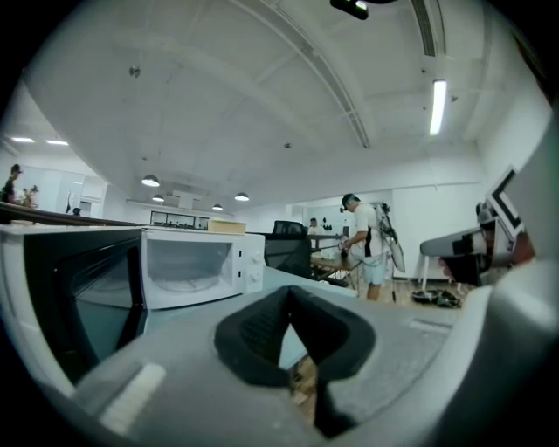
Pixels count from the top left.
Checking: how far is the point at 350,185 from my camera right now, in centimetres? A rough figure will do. 328 cm
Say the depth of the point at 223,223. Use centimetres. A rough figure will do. 51 cm
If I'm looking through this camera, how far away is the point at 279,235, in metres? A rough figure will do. 1.20 m
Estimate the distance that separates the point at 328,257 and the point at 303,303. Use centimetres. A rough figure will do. 153 cm
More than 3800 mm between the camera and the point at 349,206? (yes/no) no
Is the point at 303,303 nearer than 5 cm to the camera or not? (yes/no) no
